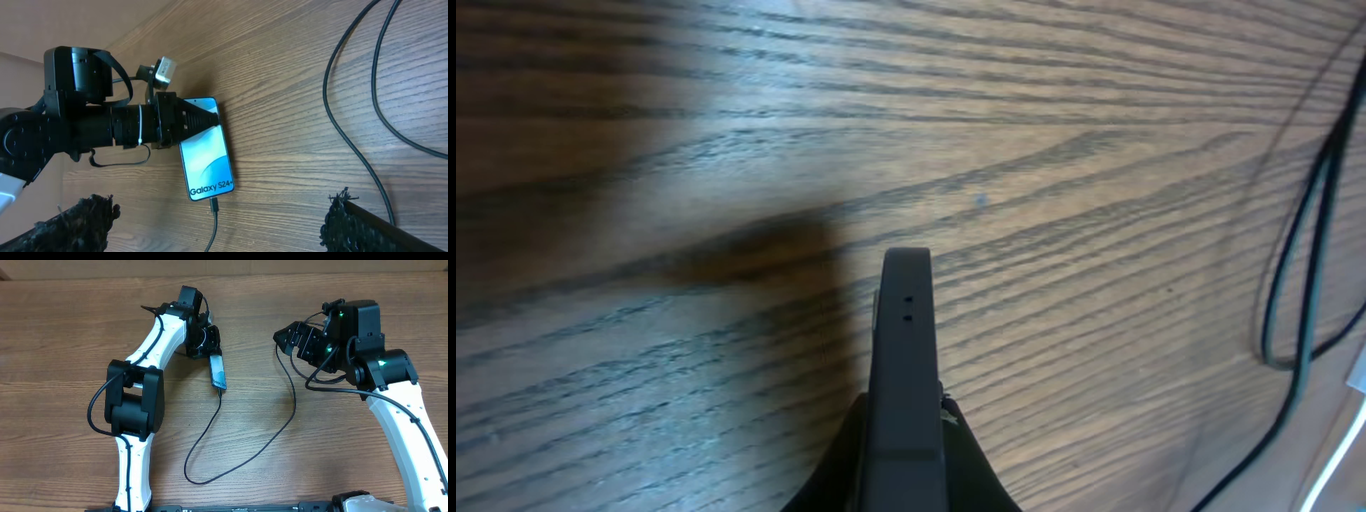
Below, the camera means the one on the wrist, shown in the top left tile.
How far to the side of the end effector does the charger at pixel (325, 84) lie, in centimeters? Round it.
About 14cm right.
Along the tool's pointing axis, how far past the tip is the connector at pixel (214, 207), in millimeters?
That'd be 212mm.
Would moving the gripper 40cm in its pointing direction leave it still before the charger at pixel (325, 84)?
no
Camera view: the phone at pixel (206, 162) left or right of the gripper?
Looks like left.
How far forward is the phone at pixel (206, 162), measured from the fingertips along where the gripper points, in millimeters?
Approx. 225mm.
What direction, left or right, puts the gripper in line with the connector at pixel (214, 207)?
Left, as far as I can tell.
